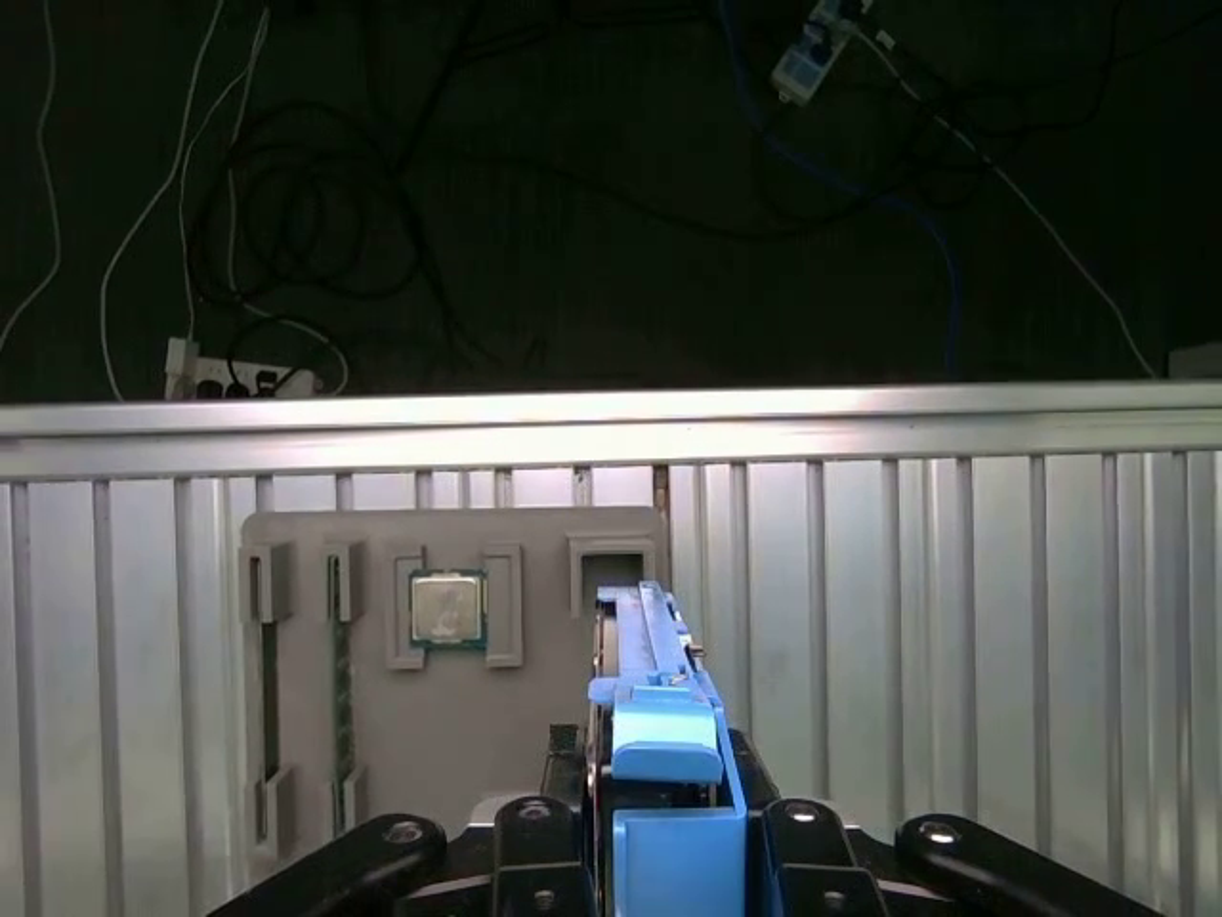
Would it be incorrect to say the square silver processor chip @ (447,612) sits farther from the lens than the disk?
No
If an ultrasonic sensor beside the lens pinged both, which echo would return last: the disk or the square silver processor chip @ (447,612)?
The square silver processor chip
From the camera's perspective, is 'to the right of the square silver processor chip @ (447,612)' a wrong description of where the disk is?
No
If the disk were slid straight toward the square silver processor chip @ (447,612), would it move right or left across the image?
Left
